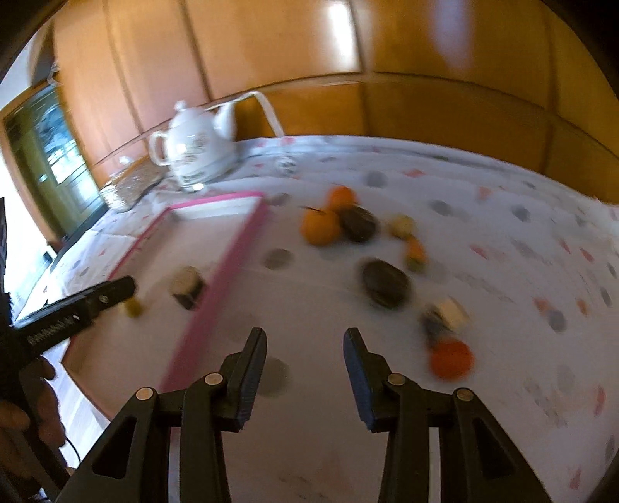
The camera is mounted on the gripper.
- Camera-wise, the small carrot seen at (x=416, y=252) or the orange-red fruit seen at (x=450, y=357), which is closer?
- The orange-red fruit
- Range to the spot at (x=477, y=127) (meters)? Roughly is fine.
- 0.29 m
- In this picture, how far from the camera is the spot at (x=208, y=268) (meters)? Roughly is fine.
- 0.25 m
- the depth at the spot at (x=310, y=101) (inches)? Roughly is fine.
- 16 in
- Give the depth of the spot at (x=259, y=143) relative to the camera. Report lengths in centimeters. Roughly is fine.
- 47 cm
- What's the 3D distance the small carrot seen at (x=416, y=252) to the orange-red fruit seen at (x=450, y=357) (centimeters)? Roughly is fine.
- 11 cm
